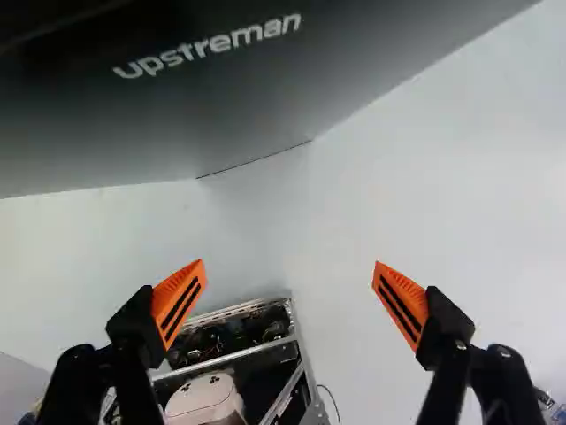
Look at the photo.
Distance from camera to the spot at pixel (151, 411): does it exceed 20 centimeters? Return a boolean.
False
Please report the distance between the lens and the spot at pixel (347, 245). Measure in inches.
35.3 inches.
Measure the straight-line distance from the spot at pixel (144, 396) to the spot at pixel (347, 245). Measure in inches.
34.2 inches.
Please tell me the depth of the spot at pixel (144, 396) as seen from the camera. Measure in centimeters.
8.2 centimeters.
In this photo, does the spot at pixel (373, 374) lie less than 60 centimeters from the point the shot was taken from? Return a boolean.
False
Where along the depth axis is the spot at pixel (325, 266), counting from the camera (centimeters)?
90.0 centimeters.
